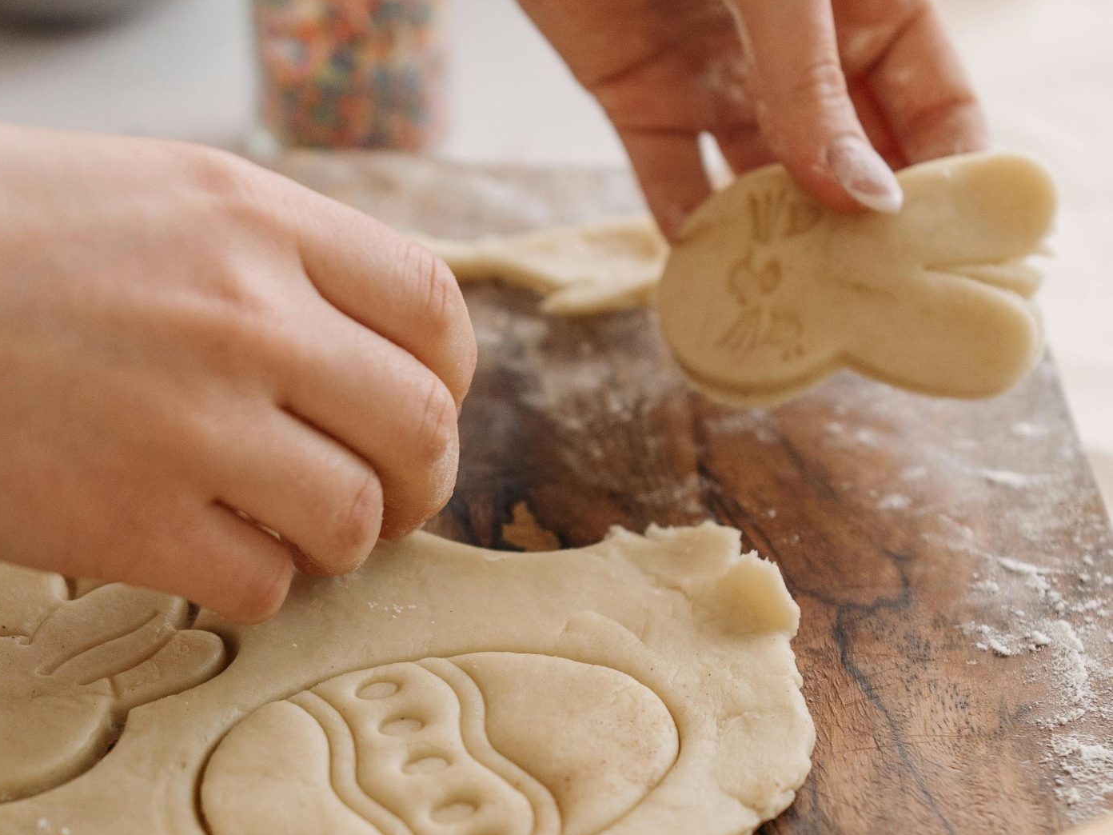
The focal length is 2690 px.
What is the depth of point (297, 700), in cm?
47.1
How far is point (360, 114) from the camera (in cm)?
68.7
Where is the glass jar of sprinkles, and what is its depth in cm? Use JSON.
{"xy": [349, 6], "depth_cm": 67.7}
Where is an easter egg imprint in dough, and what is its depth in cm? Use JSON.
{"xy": [434, 773], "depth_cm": 45.7}
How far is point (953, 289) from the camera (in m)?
0.531
